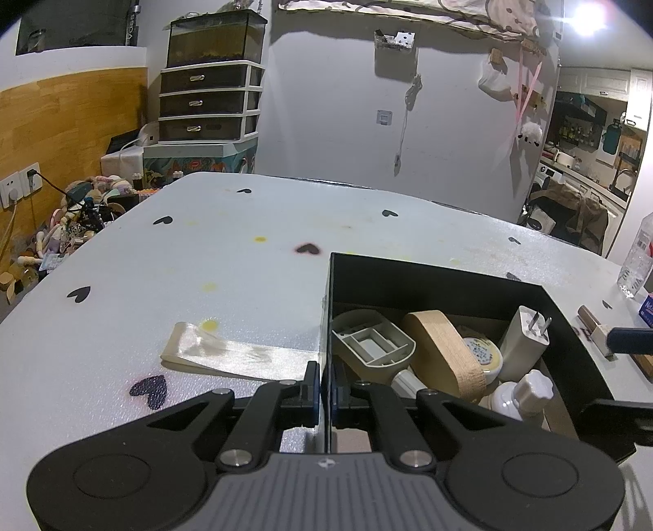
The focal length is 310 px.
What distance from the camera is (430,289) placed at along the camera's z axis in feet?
0.745

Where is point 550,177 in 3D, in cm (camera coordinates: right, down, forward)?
(87.3, -46.3, 86.8)

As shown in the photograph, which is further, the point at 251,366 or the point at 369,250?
the point at 369,250

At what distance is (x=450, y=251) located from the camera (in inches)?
15.65

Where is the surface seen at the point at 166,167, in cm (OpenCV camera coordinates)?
(-50.8, -42.2, 82.7)

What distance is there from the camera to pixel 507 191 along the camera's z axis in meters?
1.004

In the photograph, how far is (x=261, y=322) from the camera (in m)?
0.244

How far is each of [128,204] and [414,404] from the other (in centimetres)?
92.4

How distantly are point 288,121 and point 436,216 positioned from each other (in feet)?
2.548

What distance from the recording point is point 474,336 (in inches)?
9.13

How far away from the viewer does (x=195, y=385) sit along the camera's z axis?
18.5cm

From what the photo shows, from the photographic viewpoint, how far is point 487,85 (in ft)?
2.544

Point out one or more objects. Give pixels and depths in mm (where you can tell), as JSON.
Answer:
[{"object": "clear plastic bottle", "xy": [639, 261]}, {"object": "tan tape roll", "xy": [444, 351], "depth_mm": 186}, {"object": "grey plastic scoop", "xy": [369, 345], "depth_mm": 213}, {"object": "white plug adapter", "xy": [524, 343], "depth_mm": 193}, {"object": "small wooden block", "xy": [596, 331]}, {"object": "black box", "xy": [408, 281], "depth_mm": 224}]

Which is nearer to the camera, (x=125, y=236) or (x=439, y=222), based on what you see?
(x=125, y=236)

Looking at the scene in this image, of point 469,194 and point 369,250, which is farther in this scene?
point 469,194

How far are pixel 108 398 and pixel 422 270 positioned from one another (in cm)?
24.2

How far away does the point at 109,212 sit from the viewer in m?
0.636

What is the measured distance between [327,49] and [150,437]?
3.828ft
